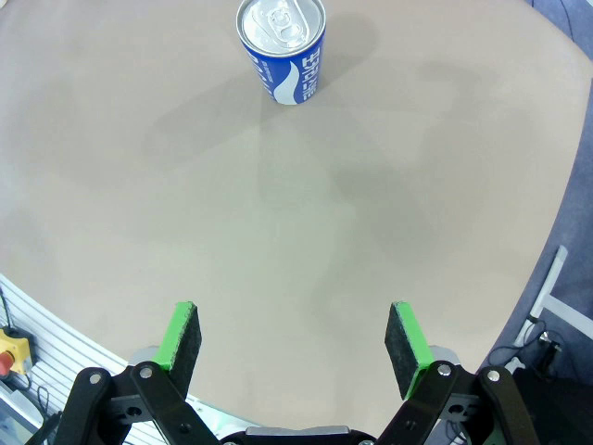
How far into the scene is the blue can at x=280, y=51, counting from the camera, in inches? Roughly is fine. roughly 7 in
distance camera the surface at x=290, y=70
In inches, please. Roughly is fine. roughly 8 in
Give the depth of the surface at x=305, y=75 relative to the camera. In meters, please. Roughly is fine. roughly 0.23 m
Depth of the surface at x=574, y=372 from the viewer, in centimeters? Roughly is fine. roughly 121 cm
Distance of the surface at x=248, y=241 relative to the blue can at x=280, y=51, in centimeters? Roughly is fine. roughly 20 cm
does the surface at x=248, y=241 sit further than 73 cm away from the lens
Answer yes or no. no
